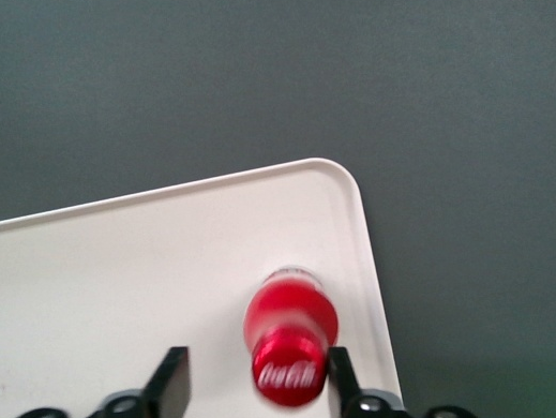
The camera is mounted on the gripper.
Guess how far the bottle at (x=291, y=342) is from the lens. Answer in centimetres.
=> 14.3 cm.
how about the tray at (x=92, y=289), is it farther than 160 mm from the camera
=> Yes.
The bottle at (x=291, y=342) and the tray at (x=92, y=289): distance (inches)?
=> 9.4 in.
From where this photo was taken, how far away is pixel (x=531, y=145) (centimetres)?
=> 33.5 cm.
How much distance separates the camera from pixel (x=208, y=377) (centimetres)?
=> 32.4 cm.
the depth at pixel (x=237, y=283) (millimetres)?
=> 327 mm.
